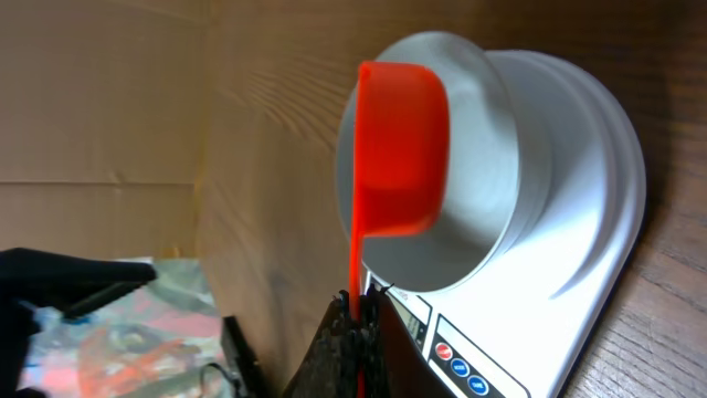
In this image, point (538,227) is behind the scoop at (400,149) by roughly 0.062 m.
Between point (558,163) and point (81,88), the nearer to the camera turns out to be point (558,163).
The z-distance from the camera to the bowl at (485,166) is 0.182 m.
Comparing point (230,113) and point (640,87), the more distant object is point (230,113).
